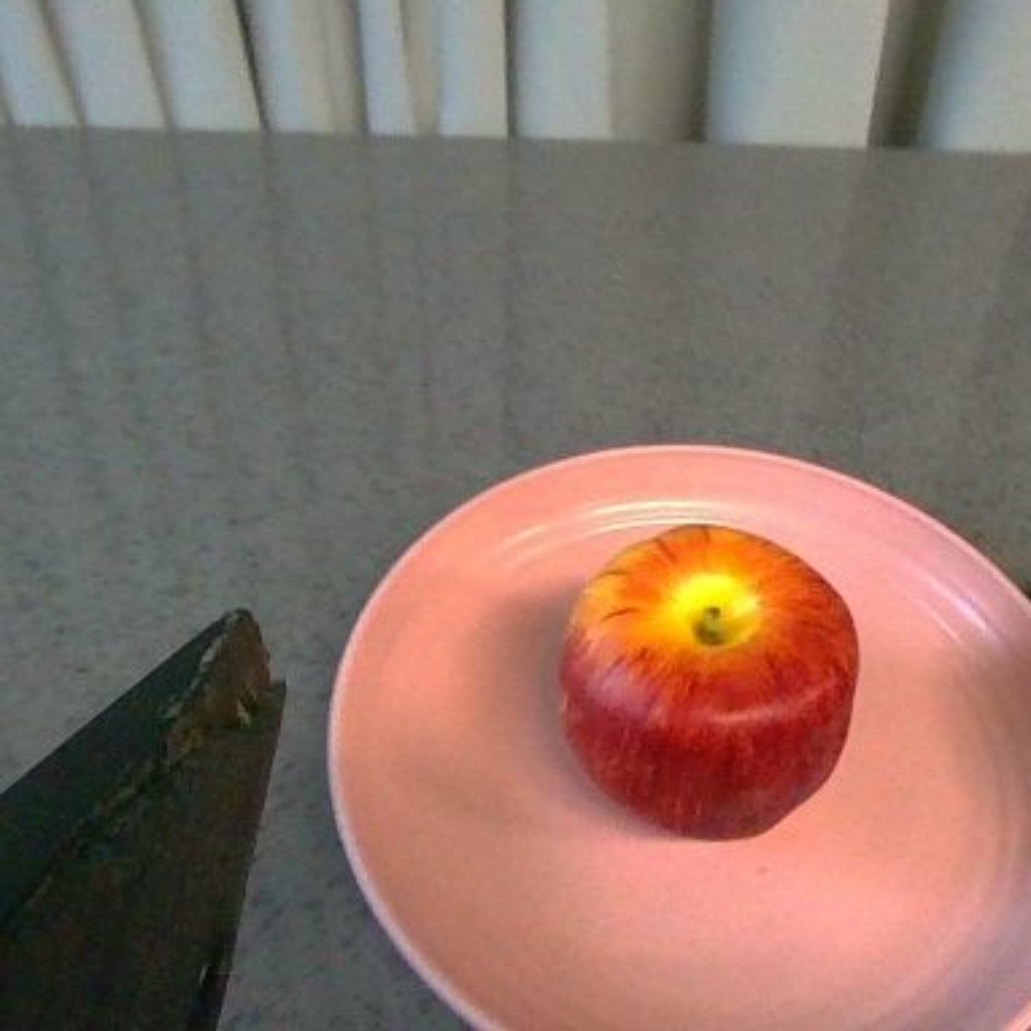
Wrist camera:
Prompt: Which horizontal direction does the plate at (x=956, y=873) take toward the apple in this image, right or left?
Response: left

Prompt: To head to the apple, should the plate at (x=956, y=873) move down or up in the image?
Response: up

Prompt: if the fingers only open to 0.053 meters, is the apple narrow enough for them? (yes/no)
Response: no

